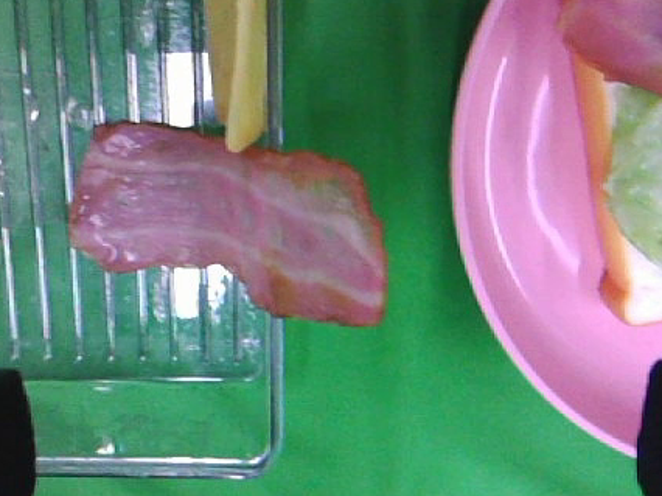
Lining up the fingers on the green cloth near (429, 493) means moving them 3.7 centimeters to the right and 12.5 centimeters down.
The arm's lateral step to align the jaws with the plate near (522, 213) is 6.5 centimeters to the right.
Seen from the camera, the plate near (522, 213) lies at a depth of 25.8 centimeters.
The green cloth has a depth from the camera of 28.6 centimeters.
